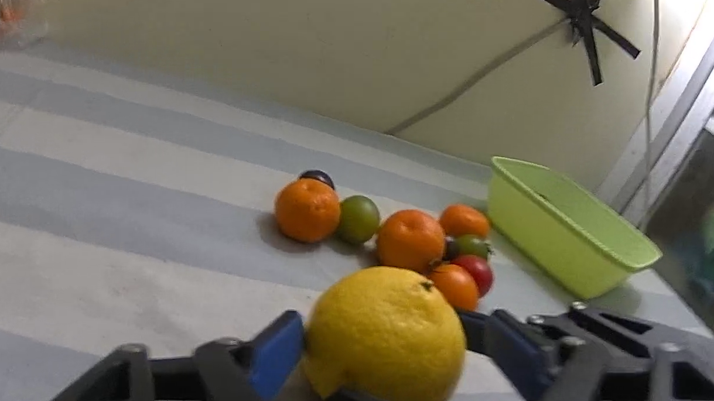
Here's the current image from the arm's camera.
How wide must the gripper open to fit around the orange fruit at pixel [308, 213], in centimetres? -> 3.8cm wide.
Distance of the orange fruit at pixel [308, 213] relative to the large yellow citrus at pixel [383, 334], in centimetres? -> It comes to 12.2cm.
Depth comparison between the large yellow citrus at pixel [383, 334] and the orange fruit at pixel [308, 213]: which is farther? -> The orange fruit is the more distant one.
